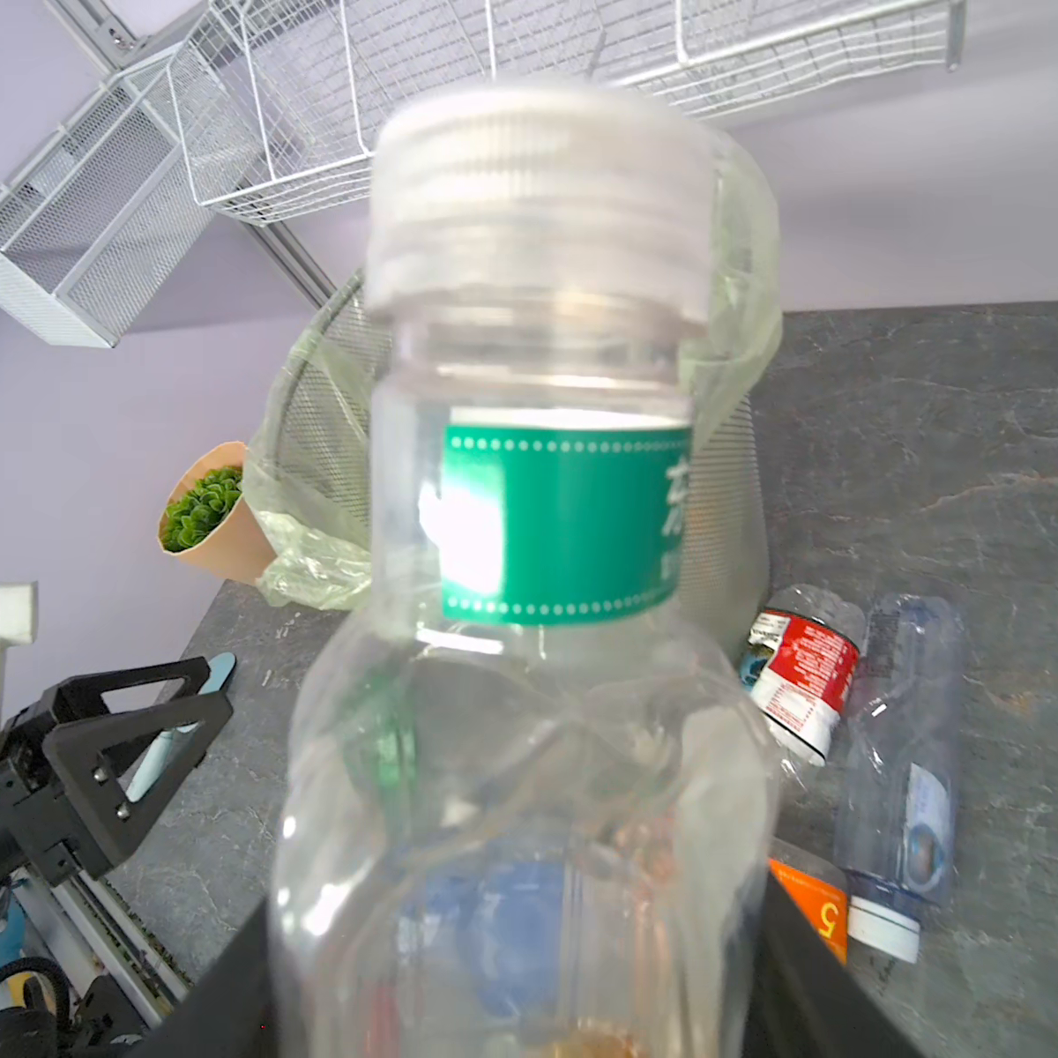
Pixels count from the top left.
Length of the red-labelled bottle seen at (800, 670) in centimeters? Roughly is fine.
In the real world, the longest dimension of the red-labelled bottle seen at (800, 670) is about 9 cm.
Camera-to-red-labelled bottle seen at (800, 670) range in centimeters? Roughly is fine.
The red-labelled bottle seen at (800, 670) sits 36 cm from the camera.
